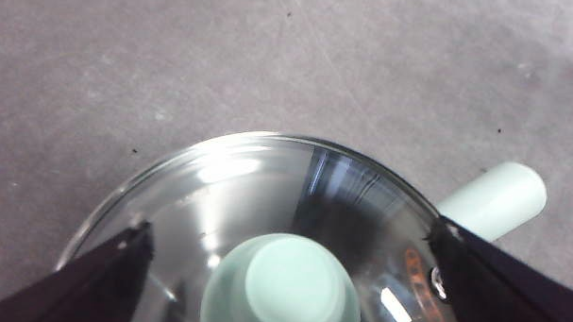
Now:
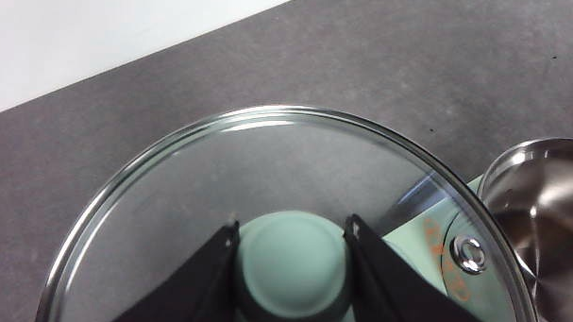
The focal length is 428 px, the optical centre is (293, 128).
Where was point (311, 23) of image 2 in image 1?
out of view
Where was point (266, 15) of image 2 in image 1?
out of view
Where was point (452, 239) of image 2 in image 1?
moved
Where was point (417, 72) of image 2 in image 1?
[113, 70]
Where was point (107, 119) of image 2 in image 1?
out of view
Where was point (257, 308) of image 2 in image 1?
moved
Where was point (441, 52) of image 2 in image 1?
[146, 36]
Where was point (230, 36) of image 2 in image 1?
out of view
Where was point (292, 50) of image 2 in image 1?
out of view
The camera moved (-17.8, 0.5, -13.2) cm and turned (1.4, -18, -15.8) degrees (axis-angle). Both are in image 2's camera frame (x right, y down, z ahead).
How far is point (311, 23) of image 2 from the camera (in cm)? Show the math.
Match in image 1: out of view, so can't triangulate
Depth by eye ≈ 61.5 cm
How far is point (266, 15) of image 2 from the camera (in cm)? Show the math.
Match in image 1: out of view, so can't triangulate
Depth by eye ≈ 62.7 cm
